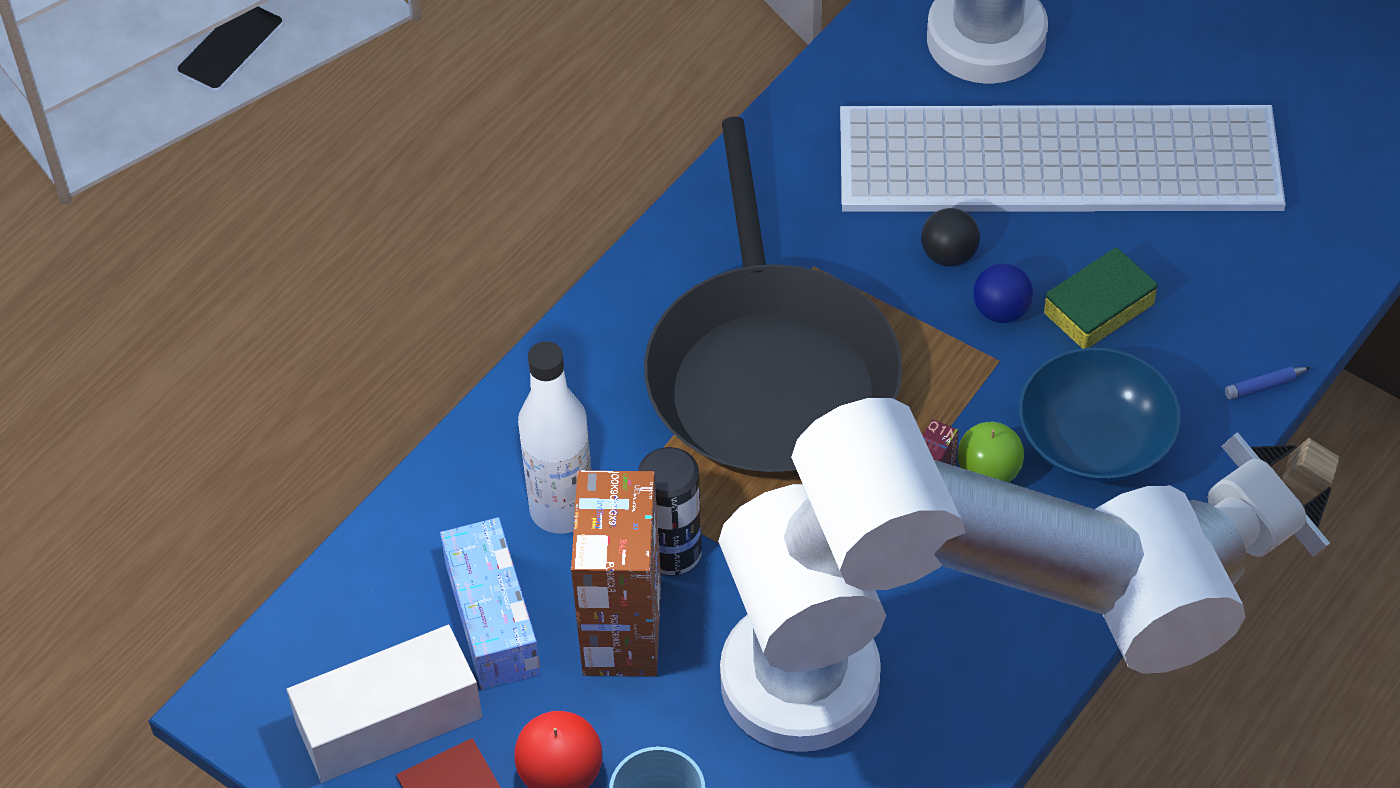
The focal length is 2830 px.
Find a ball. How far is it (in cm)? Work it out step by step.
Pixel: (950, 237)
Edge pixels: (930, 258), (970, 217)
Size in pixels = √((970 - 930)² + (258 - 217)²) = 57 px
Actual size ≈ 5.4 cm
Distance from the camera = focal length · actual size / size in pixels = 2830 · 5.4 / 57 = 268.1 cm
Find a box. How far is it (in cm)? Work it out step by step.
Pixel: (490, 603)
Edge pixels: (468, 525), (513, 681)
Size in pixels = √((513 - 468)² + (681 - 525)²) = 162 px
Actual size ≈ 14.7 cm
Distance from the camera = focal length · actual size / size in pixels = 2830 · 14.7 / 162 = 256.8 cm
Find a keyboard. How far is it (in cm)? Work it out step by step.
Pixel: (1060, 158)
Edge pixels: (841, 158), (1278, 157)
Size in pixels = √((1278 - 841)² + (158 - 157)²) = 437 px
Actual size ≈ 43.2 cm
Distance from the camera = focal length · actual size / size in pixels = 2830 · 43.2 / 437 = 279.8 cm
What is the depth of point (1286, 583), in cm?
329.3
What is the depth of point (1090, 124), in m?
2.83
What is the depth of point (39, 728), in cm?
321.5
